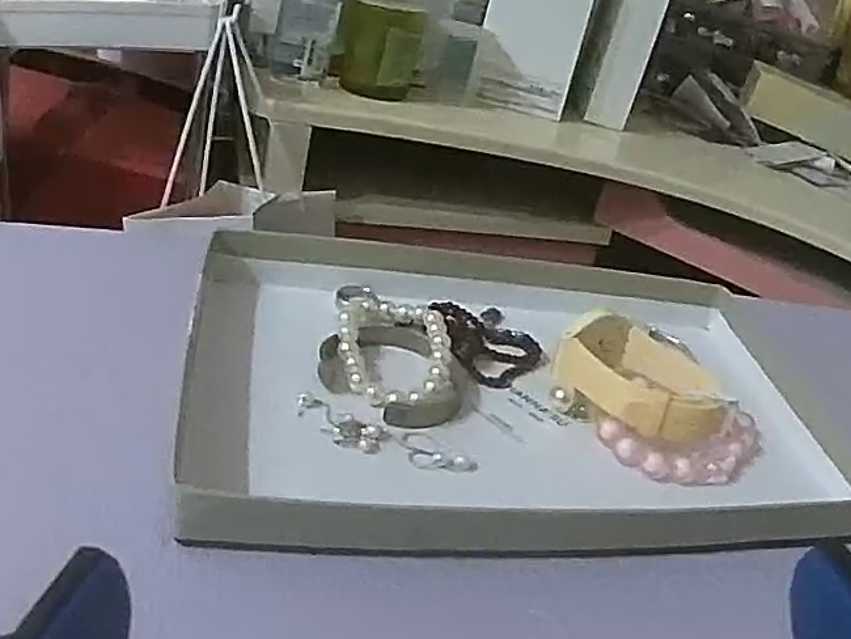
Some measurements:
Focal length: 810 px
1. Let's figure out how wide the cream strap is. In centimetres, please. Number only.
8.2
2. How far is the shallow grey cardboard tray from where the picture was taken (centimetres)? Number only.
24.9
